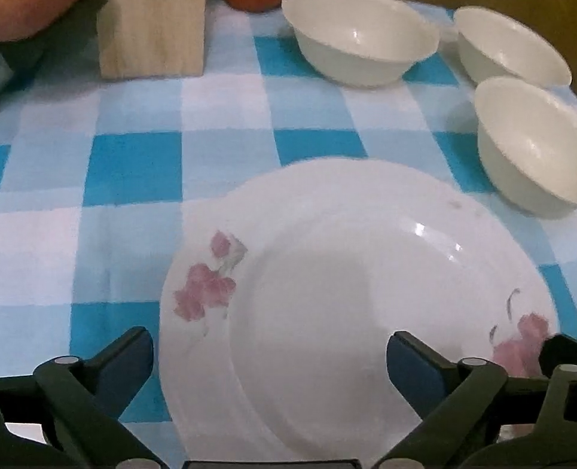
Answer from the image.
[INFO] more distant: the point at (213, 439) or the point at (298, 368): the point at (298, 368)
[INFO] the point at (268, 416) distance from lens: 6.1 inches
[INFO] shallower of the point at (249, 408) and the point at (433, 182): the point at (249, 408)
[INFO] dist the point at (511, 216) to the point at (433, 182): 3.4 inches
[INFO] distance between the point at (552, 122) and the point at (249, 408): 11.3 inches
